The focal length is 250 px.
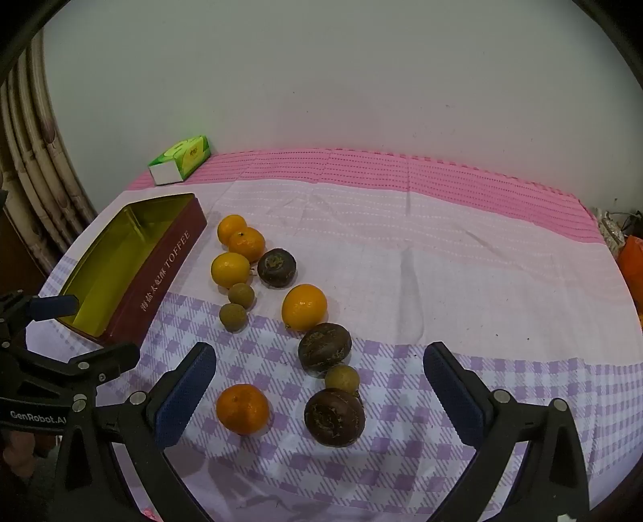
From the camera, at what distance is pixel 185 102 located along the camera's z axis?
1.352ft

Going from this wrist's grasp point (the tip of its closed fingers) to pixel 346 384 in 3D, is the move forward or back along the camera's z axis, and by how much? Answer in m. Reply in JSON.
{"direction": "forward", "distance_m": 0.025}

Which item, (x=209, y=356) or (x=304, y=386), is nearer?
(x=209, y=356)

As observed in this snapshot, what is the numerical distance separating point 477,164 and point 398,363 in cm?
42.5

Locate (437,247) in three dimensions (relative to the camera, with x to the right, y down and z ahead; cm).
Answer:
(13.1, -2.8, 25.5)

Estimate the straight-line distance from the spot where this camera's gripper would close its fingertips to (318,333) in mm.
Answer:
48

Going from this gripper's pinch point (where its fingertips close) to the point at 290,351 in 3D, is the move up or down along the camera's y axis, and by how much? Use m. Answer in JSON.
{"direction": "down", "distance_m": 0.027}

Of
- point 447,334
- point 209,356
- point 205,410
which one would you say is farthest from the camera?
point 447,334

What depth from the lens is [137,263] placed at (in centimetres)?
28.2

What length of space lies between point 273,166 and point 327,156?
0.339 feet

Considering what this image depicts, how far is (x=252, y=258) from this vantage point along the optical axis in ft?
0.83

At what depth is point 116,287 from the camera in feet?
0.83

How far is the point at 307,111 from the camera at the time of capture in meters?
0.40

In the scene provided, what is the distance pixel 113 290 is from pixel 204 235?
15.7 centimetres

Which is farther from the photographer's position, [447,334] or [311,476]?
[447,334]

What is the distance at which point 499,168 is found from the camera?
363 mm

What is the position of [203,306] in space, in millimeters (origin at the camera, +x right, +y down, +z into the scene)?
(-116, 34, 228)

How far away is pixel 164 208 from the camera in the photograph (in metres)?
0.32

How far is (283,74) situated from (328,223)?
328 mm

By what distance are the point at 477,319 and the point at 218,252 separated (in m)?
0.29

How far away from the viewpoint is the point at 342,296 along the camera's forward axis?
0.23 metres

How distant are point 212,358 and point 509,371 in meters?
0.23

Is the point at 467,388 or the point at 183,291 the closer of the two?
the point at 467,388

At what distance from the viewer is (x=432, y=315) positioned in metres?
0.20

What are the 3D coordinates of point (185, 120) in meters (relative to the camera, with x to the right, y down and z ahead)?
(-0.325, -0.369, 0.451)

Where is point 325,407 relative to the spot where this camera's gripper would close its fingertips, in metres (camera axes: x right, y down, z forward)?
(0.003, 0.046, 0.007)

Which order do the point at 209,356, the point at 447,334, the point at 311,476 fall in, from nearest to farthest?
1. the point at 209,356
2. the point at 311,476
3. the point at 447,334
